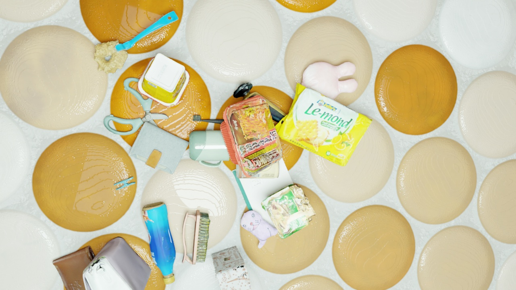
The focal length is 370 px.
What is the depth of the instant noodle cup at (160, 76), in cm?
94.8
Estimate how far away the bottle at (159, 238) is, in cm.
100.1
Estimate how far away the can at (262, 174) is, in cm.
102.3
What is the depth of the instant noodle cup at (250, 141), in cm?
96.4
